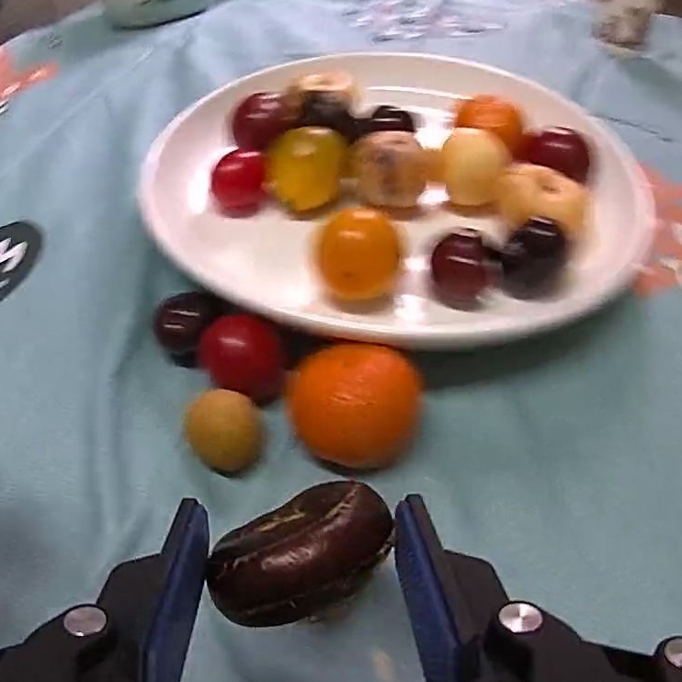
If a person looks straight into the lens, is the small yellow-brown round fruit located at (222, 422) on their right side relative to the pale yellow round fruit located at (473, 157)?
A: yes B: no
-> A
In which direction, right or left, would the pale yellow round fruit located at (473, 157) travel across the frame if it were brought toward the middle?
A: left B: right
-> A
